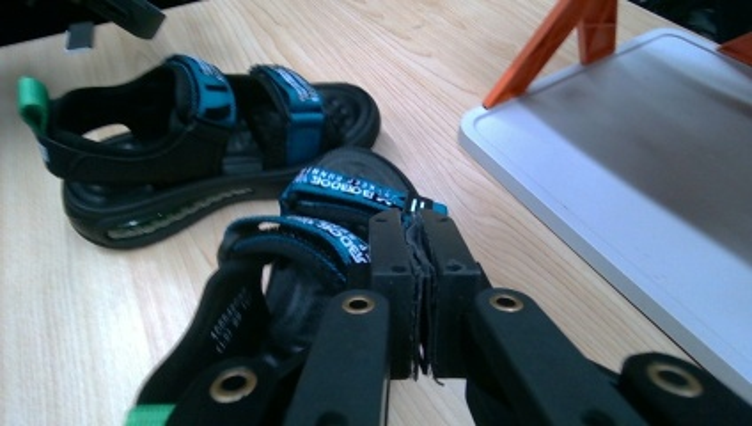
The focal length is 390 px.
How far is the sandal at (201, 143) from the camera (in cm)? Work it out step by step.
Real size ≈ 17.1 cm
Endpoints: (48, 167), (378, 117)
Apparent size = √((378 - 48)² + (167 - 117)²) = 334 px
Distance = focal length × real size / apparent size = 390 × 17.1 / 334 = 20.0 cm
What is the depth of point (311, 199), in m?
0.156
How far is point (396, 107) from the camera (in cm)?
30.1
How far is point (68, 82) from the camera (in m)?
0.319
